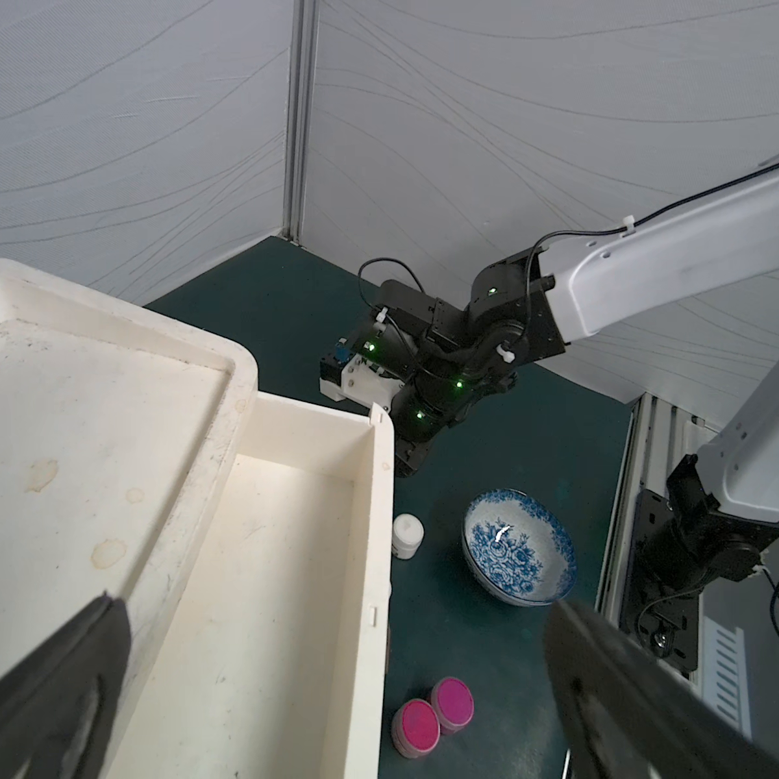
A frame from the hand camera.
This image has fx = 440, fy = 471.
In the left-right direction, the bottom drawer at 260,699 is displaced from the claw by 1.7 inches to the left.
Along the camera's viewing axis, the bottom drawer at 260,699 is 9.3 inches out.
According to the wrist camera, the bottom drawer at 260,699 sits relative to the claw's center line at 6.5 inches down.
